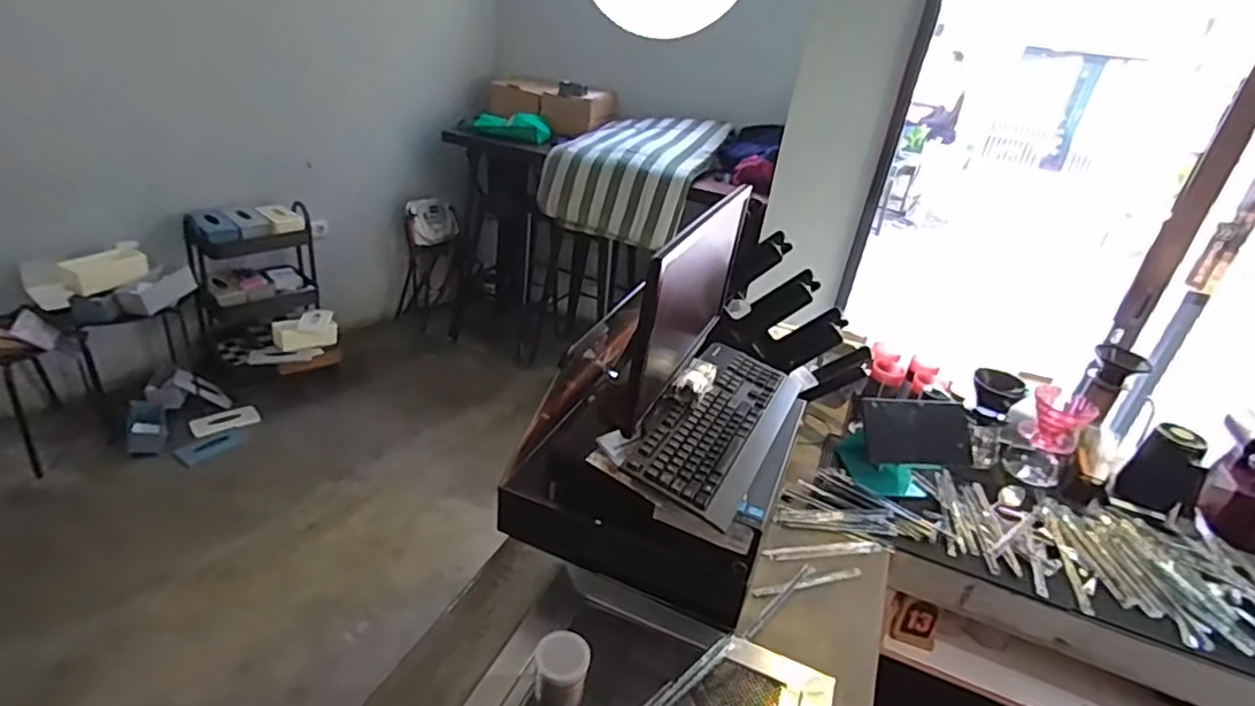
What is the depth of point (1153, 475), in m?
1.264
